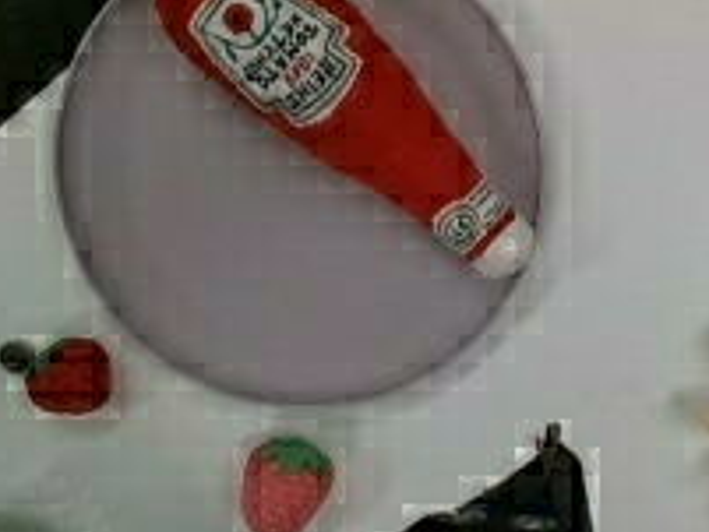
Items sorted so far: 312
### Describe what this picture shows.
A red ketchup bottle lies on a greyish-purple plate on a pale surface, with a strawberry and another small red item nearby and dark objects at the edges.

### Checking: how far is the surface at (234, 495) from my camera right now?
The surface at (234, 495) sits about 598 millimeters away.

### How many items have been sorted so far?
So far, 312 items have been sorted.

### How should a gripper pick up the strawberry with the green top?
Close on it gently from both sides so it isn't squashed.

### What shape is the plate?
The plate is round.

